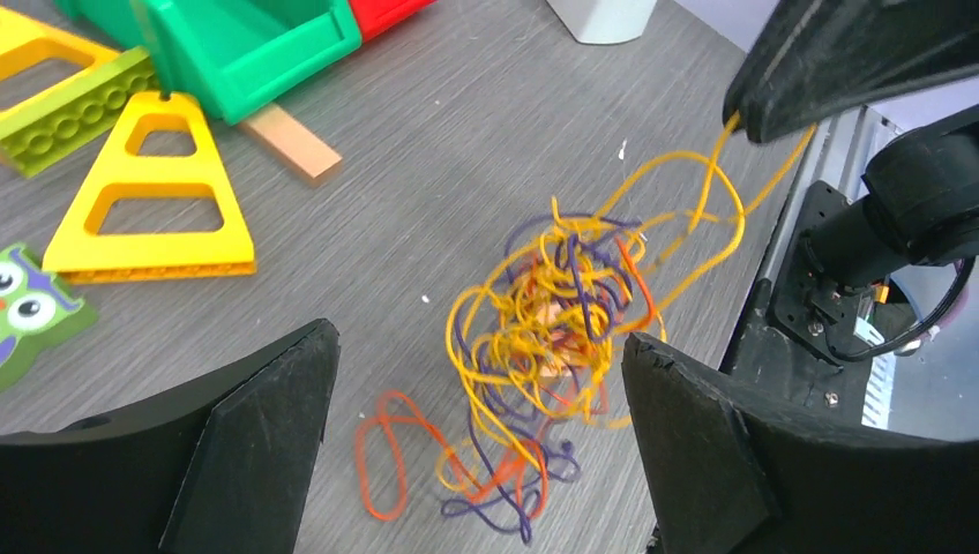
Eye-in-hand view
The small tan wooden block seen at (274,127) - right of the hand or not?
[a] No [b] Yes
[a]
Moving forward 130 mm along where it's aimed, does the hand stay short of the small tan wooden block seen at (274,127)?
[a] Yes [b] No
[a]
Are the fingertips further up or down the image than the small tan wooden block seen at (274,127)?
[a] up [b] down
[b]
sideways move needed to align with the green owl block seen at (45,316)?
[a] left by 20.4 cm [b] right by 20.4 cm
[a]
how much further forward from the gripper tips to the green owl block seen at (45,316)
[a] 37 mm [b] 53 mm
[b]
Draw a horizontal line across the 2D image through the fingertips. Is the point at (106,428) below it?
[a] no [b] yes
[b]
